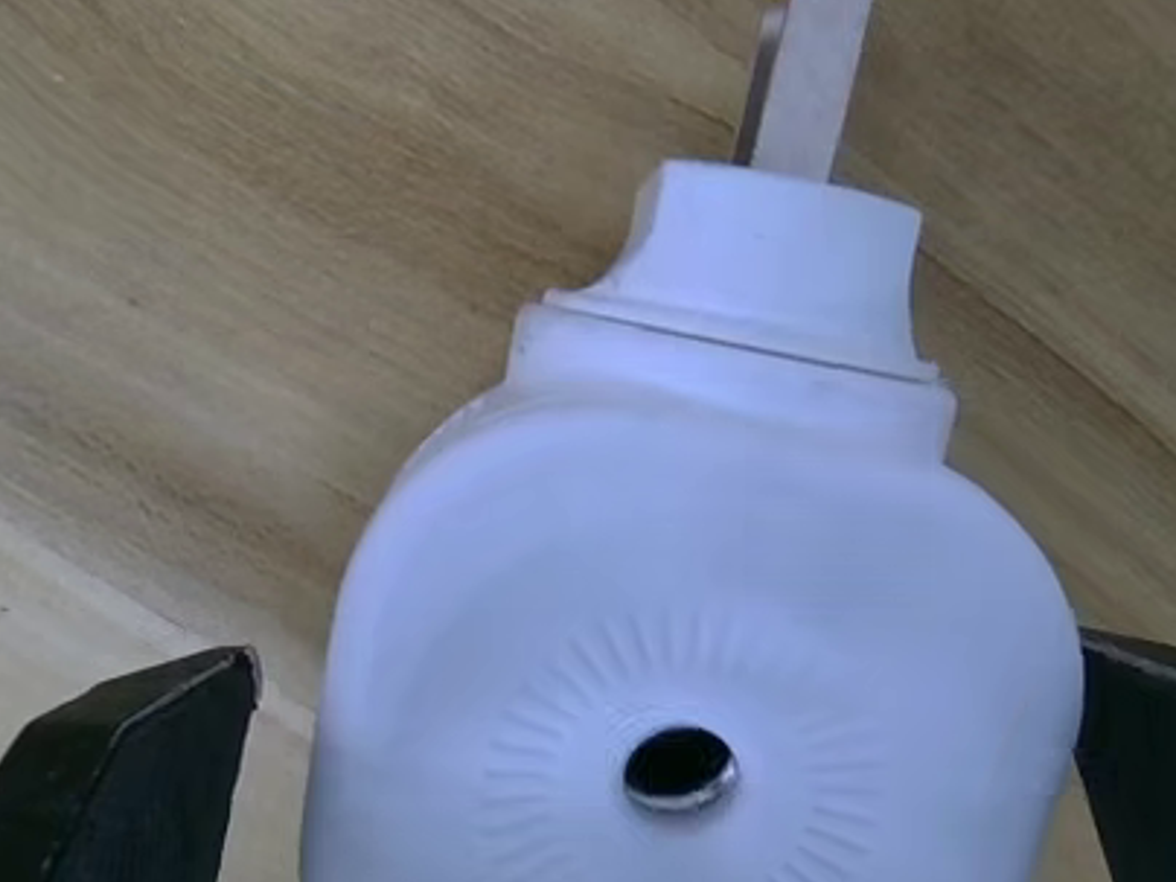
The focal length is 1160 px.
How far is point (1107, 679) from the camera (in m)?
0.093
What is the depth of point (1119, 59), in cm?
10.6
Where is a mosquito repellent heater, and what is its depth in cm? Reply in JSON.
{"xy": [691, 767], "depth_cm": 8.8}
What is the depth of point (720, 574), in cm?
8.0
